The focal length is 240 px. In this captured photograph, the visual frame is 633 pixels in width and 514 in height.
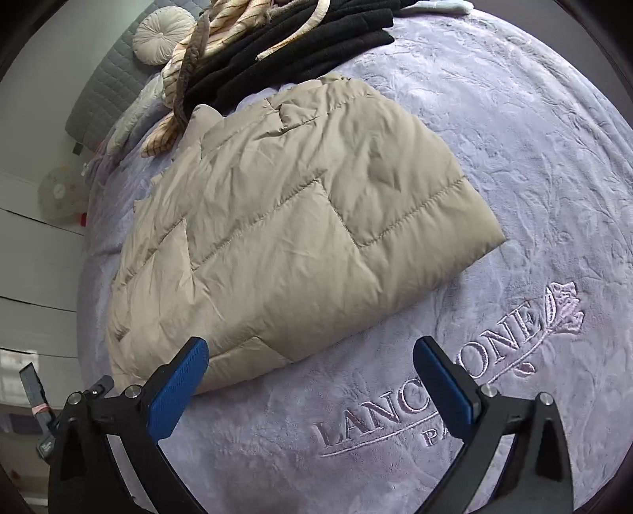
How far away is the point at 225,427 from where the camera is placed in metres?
0.23

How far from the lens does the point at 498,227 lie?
0.11 m

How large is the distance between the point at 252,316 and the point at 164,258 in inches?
4.69

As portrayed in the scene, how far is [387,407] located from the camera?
16.1cm

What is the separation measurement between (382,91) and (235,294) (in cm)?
25.7

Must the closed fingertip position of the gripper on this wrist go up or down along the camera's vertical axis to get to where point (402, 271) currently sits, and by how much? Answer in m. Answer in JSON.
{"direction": "up", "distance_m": 0.036}

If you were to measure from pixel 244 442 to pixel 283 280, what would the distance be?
0.680ft

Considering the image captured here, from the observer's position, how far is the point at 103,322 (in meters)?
0.48

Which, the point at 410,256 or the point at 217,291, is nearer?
the point at 410,256

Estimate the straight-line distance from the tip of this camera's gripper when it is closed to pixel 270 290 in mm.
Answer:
40

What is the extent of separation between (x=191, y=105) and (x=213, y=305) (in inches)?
14.65

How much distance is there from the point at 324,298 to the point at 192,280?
10.9 centimetres

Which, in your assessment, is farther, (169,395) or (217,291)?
(217,291)

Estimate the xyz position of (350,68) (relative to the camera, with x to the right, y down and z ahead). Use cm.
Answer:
(5.4, -27.2, 24.4)

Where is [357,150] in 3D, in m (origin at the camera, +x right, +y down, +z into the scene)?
(0.032, -0.080, 0.149)

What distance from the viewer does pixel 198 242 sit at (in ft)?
0.60

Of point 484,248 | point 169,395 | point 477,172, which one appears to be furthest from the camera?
point 477,172

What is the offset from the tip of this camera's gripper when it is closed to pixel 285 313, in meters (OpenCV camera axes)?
(-0.017, -0.010, 0.018)

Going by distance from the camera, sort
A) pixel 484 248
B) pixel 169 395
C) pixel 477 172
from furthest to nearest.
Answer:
pixel 477 172, pixel 484 248, pixel 169 395

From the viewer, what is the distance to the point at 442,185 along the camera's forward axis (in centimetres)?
12.5

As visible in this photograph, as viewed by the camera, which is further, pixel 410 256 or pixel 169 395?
pixel 410 256

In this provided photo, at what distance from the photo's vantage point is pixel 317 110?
174mm

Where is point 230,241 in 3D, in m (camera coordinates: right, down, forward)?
(-0.058, -0.020, 0.169)

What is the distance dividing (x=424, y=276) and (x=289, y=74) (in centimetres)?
33.3

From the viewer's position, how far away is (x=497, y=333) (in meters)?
0.13

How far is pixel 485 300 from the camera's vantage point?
139mm

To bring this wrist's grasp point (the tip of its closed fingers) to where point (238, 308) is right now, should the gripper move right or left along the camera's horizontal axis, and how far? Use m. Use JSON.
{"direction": "left", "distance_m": 0.049}
